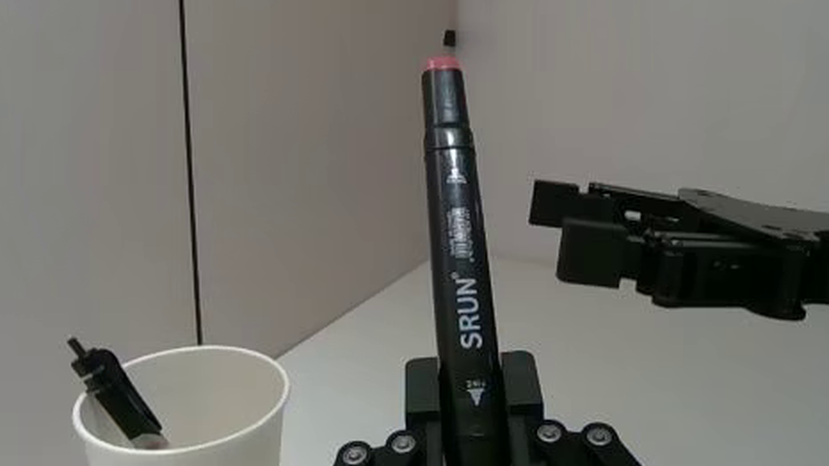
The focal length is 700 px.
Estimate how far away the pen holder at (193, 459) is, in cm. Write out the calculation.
Real size ≈ 7.4 cm
Edge pixels: (88, 463), (278, 463)
Size in the image = 278 - 88 = 190 px
Distance from the camera = focal length · real size / size in the image = 700 · 7.4 / 190 = 27.3 cm
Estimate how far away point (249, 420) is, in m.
0.332
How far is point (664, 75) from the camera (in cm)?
74.5
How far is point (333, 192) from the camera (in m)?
0.629
